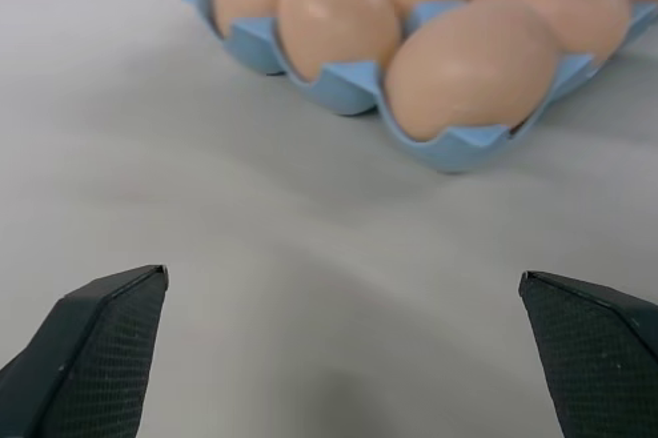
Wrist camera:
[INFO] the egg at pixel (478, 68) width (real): 3.6 cm
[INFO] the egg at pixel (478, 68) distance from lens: 14.7 cm
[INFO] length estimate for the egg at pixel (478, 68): 5.2 cm
